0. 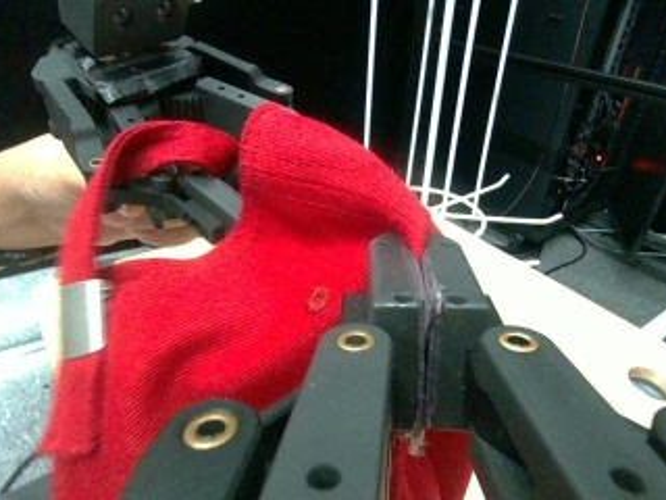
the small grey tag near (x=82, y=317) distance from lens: 0.124 m
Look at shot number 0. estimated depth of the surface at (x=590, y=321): 0.566 m
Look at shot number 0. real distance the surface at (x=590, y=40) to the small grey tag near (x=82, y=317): 1.657 m
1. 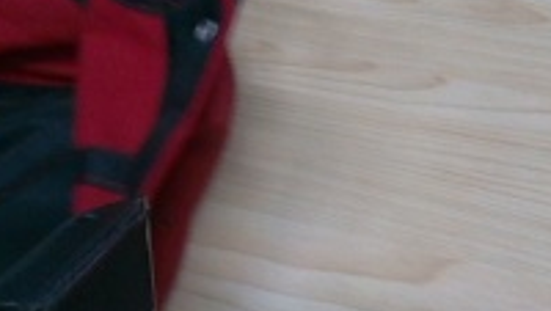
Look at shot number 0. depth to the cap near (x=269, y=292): 0.118 m
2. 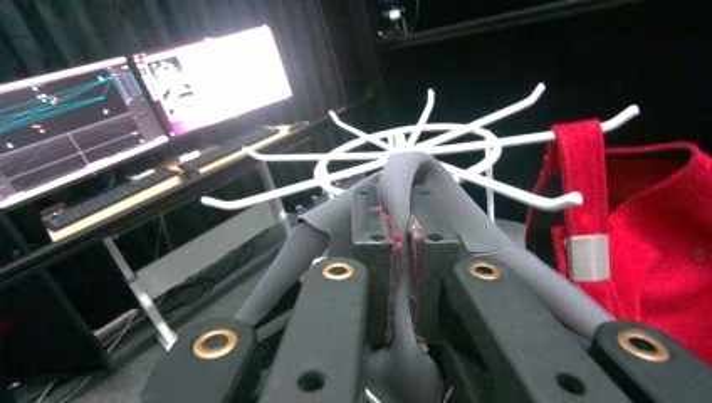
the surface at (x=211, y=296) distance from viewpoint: 1.957 m
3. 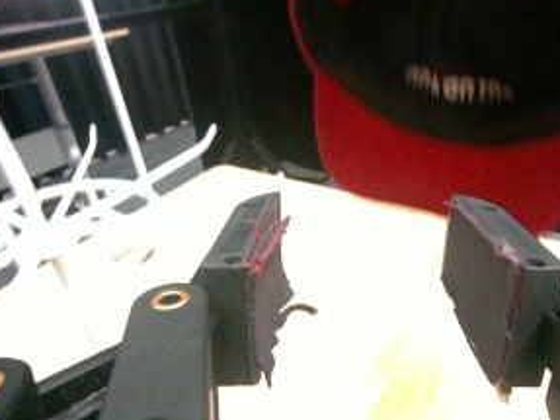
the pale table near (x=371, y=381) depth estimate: 0.343 m
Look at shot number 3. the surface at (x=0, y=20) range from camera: 1.721 m
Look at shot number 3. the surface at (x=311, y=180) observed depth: 1.838 m
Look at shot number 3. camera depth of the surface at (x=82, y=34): 1.183 m
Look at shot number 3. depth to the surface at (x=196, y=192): 0.674 m
